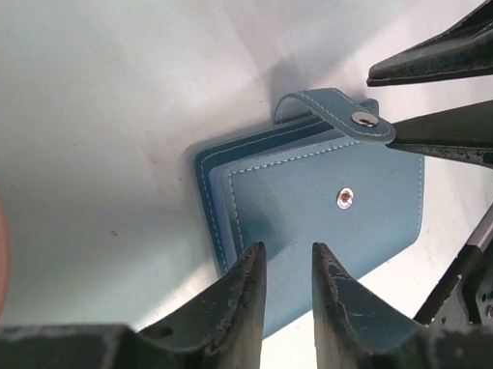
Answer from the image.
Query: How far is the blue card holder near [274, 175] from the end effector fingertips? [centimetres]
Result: approx. 2.8cm
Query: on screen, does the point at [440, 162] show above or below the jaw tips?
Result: above
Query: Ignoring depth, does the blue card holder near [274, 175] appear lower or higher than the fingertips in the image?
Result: higher
